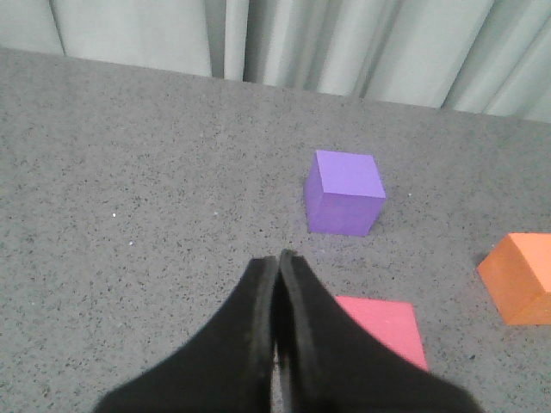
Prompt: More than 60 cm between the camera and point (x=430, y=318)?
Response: no

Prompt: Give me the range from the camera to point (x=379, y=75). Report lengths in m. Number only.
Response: 0.640

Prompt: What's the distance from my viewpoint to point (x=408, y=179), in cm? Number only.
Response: 51.3

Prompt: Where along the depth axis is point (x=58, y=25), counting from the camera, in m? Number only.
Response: 0.558

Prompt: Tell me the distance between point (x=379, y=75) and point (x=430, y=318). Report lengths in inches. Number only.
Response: 15.3

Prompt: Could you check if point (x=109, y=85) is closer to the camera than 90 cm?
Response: yes

